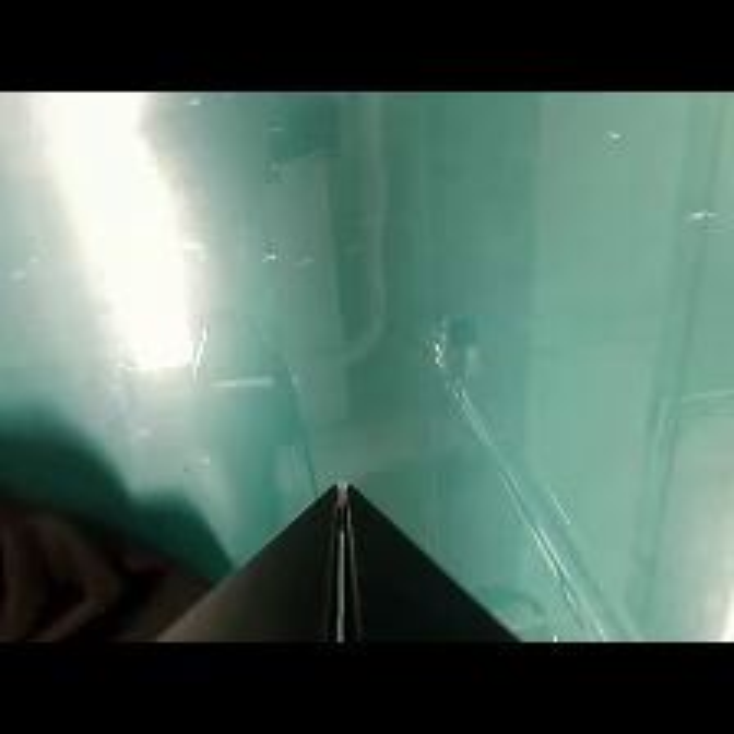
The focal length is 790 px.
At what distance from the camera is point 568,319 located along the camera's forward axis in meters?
0.348

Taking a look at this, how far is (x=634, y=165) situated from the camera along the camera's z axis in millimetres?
317

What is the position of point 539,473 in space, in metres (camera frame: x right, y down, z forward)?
(0.097, 0.046, 0.388)

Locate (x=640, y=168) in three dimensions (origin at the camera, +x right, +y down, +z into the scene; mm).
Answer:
(121, -85, 318)

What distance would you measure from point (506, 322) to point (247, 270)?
4.52 inches

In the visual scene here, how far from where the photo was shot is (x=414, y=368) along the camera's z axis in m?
0.352

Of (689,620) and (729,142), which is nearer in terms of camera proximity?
(729,142)

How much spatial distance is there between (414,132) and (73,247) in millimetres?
140

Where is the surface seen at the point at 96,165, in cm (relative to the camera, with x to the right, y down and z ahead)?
(-9.2, -8.0, 29.5)

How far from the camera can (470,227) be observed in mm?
322

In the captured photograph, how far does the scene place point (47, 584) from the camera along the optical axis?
15.01 inches

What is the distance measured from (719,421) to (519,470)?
0.101 metres

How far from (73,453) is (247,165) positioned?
0.501ft

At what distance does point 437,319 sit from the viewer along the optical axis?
1.119ft

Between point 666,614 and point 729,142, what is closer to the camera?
point 729,142

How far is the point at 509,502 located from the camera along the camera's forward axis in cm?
39.5

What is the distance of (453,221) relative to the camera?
32.0 centimetres

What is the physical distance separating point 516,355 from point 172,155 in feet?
0.558

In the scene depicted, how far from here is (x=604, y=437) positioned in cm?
38.2

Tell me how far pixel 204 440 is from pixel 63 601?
111mm
